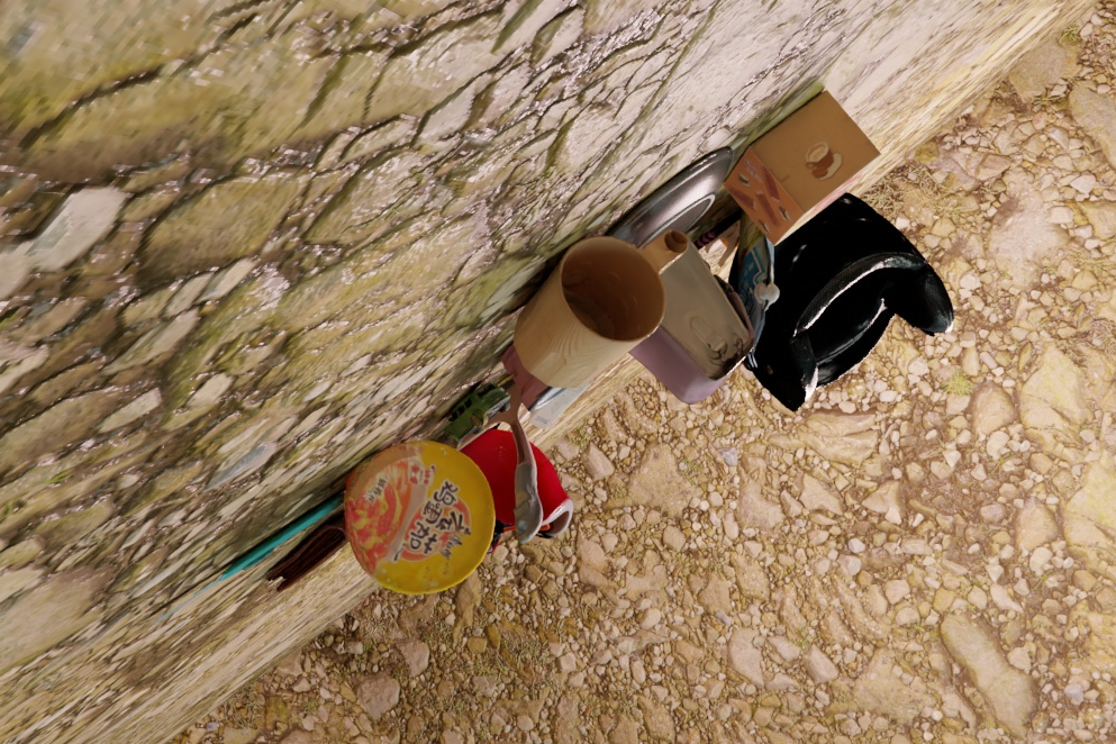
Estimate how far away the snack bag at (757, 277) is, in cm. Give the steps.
Edge pixels: (744, 214), (759, 339)
True size ≈ 13.2 cm
Apparent size = √((759 - 744)² + (339 - 214)²) = 126 px
Focal length ≈ 1030 px
Distance from the camera = focal length · true size / apparent size = 1030 · 13.2 / 126 = 107.9 cm
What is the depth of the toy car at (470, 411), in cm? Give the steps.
Edge pixels: (443, 441), (502, 386)
True size ≈ 8.1 cm
Apparent size = √((502 - 443)² + (441 - 386)²) = 81 px
Distance from the camera = focal length · true size / apparent size = 1030 · 8.1 / 81 = 103.0 cm
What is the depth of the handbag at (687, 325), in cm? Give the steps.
Edge pixels: (723, 282), (642, 366)
True size ≈ 12.2 cm
Apparent size = √((723 - 642)² + (366 - 282)²) = 117 px
Distance from the camera = focal length · true size / apparent size = 1030 · 12.2 / 117 = 107.4 cm
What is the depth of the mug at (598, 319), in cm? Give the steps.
Edge pixels: (677, 231), (558, 387)
True size ≈ 14.9 cm
Apparent size = √((677 - 558)² + (387 - 231)²) = 196 px
Distance from the camera = focal length · true size / apparent size = 1030 · 14.9 / 196 = 78.3 cm
